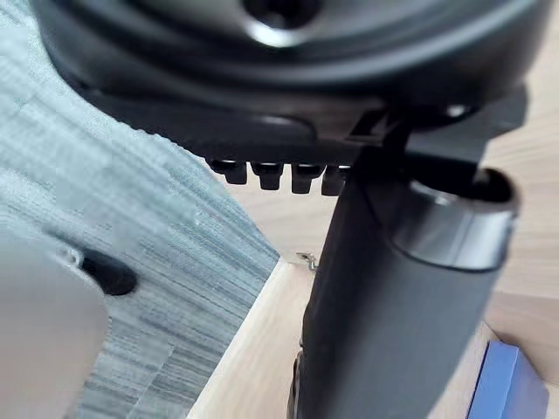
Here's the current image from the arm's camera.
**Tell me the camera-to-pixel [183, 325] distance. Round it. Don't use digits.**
Fifty-nine centimetres

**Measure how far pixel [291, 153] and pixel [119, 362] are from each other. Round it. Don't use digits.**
Sixty-five centimetres

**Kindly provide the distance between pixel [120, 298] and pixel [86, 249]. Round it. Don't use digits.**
Twelve centimetres

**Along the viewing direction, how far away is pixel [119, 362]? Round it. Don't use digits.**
Fifty-three centimetres

